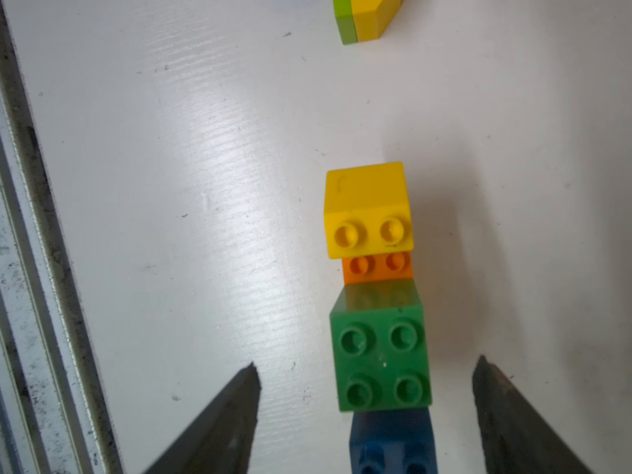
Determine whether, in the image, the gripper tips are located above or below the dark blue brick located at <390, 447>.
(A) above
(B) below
(A)
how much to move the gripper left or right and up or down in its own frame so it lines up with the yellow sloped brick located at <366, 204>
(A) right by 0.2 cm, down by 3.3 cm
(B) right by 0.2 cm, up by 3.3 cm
(B)
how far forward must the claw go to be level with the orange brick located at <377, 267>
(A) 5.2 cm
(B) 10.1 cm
(A)
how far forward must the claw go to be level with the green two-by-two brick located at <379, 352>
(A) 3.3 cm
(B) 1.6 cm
(B)
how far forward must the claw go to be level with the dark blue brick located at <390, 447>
0.7 cm.
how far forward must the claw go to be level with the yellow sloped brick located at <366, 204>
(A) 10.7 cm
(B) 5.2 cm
(B)
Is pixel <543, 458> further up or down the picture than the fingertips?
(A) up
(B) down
(B)
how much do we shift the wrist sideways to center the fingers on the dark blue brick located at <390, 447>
Right by 1.1 cm.
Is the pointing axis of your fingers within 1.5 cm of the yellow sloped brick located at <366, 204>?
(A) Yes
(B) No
(B)
